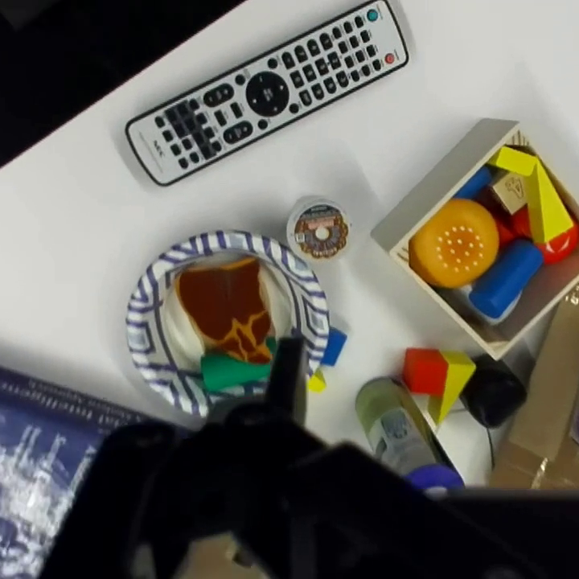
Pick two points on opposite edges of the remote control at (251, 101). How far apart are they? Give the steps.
Physical size ≈ 20.9 cm
Edges: (137, 159), (398, 27)
Size in pixels = √((398 - 137)² + (159 - 27)²) = 292 px
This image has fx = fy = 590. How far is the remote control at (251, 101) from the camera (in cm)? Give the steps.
Distance = focal length × physical size / size in pixels = 590 × 20.9 / 292 = 42.2 cm
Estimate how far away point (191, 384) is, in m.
0.43
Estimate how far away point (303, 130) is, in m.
0.45
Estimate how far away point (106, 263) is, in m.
0.43
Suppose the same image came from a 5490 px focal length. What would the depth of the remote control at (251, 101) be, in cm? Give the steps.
Distance = focal length × physical size / size in pixels = 5490 × 20.9 / 292 = 392.9 cm
